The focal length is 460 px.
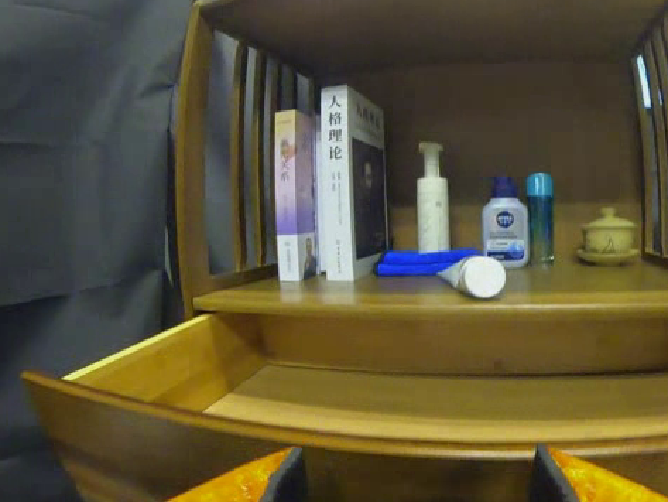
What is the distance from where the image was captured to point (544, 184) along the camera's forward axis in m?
0.562

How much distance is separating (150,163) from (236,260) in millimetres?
591

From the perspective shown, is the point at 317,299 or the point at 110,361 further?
the point at 317,299

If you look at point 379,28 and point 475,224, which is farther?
point 475,224

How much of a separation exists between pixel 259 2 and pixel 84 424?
0.514 metres

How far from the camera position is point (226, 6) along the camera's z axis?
47.5cm

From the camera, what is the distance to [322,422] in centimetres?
39.8

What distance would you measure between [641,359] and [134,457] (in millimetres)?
495

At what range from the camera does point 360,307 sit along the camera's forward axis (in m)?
0.404

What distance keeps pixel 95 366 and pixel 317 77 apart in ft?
2.083

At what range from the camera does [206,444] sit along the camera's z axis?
0.660 feet

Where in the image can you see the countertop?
[415,296]

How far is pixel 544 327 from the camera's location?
17.64 inches

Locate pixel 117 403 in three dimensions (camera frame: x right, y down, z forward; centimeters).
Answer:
(-12.3, 9.1, 22.2)

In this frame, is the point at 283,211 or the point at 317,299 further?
the point at 283,211

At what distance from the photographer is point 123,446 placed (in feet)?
0.739

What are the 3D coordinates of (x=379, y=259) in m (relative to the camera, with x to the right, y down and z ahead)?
(0.059, 0.013, 0.604)

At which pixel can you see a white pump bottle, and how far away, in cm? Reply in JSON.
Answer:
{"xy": [432, 200], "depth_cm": 61.6}

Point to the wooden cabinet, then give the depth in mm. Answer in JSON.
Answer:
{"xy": [472, 16], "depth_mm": 506}

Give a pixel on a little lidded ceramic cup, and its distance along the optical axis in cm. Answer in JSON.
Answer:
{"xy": [607, 236], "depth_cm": 52.2}

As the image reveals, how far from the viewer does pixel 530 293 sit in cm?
40.3

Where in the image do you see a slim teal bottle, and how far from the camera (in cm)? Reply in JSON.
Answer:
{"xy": [540, 218], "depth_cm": 56.9}
